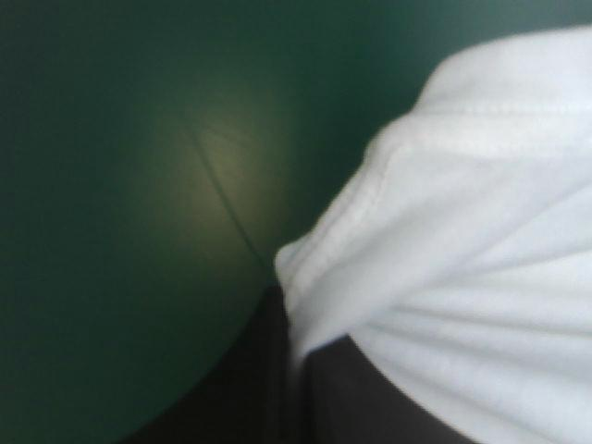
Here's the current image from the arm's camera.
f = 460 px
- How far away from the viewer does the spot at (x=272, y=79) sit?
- Estimated at 17.2 cm.
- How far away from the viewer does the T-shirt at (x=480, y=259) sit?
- Estimated at 15.2 cm.
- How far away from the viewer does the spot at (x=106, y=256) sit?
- Estimated at 20.0 cm.
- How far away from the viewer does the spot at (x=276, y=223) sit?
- Estimated at 18.1 cm.
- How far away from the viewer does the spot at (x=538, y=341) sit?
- Estimated at 15.2 cm.
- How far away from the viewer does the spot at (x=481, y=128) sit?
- Estimated at 15.2 cm.
